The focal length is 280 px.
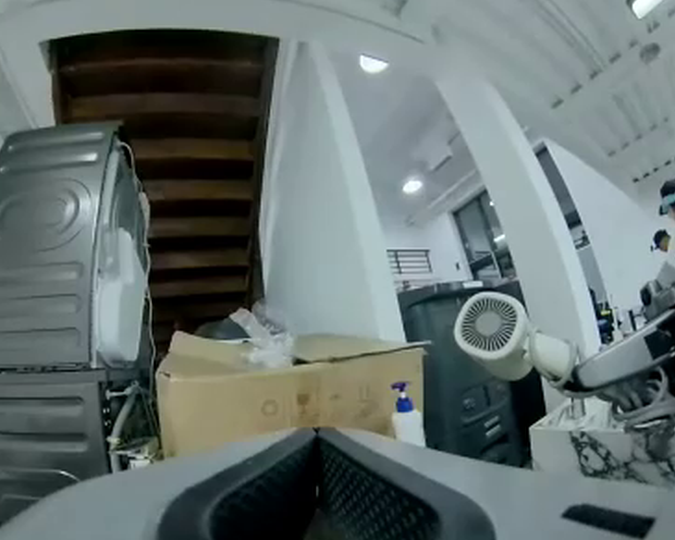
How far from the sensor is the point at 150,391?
0.88 meters

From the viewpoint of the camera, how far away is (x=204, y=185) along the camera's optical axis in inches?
69.55

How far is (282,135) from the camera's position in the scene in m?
1.83

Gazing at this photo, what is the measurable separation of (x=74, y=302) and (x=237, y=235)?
1.51m

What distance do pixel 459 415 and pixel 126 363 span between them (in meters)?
1.19

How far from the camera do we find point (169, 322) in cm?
217.4

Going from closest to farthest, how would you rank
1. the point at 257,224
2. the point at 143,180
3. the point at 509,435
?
the point at 509,435
the point at 143,180
the point at 257,224

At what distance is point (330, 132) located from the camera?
1.12 m

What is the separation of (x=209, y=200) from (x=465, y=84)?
1.79 metres

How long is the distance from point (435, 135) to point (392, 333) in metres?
2.97

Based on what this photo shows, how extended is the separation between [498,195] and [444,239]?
364.8 centimetres

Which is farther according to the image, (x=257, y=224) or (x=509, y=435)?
(x=257, y=224)

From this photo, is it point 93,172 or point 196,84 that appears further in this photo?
point 196,84

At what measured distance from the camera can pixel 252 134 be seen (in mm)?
1721

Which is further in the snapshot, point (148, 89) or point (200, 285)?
point (200, 285)

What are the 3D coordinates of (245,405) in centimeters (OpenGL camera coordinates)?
(-15.5, -23.1, -42.4)

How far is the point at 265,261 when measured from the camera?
261.1cm

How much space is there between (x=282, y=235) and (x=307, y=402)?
1.60 m

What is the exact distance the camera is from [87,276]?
600 mm

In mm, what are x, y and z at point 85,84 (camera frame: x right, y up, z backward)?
(-1407, 1118, -1091)

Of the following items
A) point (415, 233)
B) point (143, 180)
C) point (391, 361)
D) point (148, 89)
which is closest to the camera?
point (391, 361)

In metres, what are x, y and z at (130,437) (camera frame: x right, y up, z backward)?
(-0.585, -0.473, -0.589)

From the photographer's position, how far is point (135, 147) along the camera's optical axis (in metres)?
1.42
